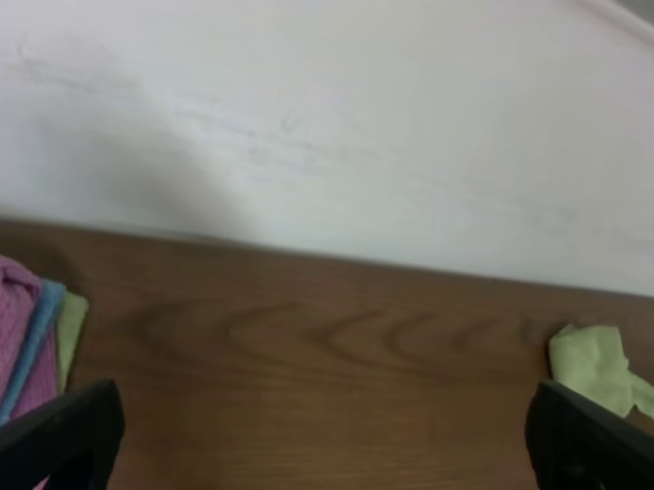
Operator: In terms of distance to the camera, which is greater: the spot at (x=166, y=172) or the spot at (x=442, y=21)?
Options: the spot at (x=166, y=172) | the spot at (x=442, y=21)
Robot: the spot at (x=166, y=172)
Operator: What's the distance from my viewpoint to the spot at (x=56, y=56)?
Options: 72.2 cm | 33.3 cm
Robot: 33.3 cm
Operator: Let me know the depth of the spot at (x=300, y=129).
Options: 114.4 cm | 188.4 cm | 69.5 cm | 42.2 cm
Robot: 42.2 cm
Operator: Please tell me the depth of the spot at (x=309, y=311) as seen from the camera.
Options: 50.9 cm | 28.9 cm
Robot: 50.9 cm
Operator: How far back from the lens is the spot at (x=626, y=342)?
Options: 52.4 cm | 75.9 cm
Robot: 75.9 cm
Operator: I'm wondering how far the spot at (x=96, y=268) is from the spot at (x=442, y=21).
Options: 38.3 cm | 19.1 cm | 9.5 cm | 76.8 cm
Robot: 38.3 cm
Operator: What's the spatial distance between the spot at (x=309, y=311) and the spot at (x=626, y=342)?
Options: 35.1 cm | 59.5 cm
Robot: 59.5 cm
Operator: How far back from the lens is the spot at (x=96, y=268)?
Options: 24.3 cm | 42.6 cm
Robot: 42.6 cm
